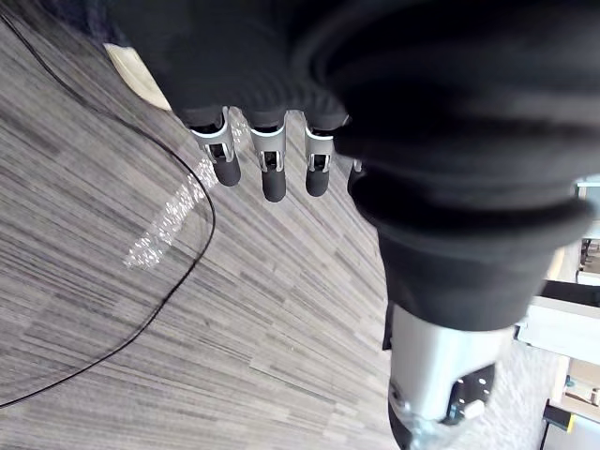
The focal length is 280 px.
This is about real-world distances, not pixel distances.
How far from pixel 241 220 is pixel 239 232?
0.027 meters

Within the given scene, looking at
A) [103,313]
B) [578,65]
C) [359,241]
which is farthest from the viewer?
[359,241]

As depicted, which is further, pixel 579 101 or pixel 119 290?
pixel 119 290

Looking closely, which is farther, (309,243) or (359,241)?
(359,241)

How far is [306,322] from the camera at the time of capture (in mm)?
843

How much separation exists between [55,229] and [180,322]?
282mm

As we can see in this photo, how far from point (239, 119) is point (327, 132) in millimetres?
568

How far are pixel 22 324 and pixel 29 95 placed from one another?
34.9 centimetres

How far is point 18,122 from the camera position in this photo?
394 millimetres

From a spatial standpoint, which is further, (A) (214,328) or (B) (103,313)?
(A) (214,328)

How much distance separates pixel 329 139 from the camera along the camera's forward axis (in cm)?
12.7

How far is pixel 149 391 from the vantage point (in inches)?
22.71

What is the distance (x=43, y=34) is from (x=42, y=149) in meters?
0.163

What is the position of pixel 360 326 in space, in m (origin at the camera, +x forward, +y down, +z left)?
(1.030, 0.335, -0.186)

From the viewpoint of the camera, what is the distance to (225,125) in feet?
0.391

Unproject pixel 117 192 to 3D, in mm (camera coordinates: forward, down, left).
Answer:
(495, -75, 338)

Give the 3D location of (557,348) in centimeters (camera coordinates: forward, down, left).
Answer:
(232.1, 93.2, -204.1)

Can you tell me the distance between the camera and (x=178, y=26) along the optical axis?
56 millimetres

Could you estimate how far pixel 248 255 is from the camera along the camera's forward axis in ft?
2.262

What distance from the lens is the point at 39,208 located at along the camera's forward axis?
0.431m

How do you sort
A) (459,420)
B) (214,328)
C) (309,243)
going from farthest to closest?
(309,243) > (214,328) > (459,420)

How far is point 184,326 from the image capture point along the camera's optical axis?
0.609 metres

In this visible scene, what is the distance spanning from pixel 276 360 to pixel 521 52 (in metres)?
0.844
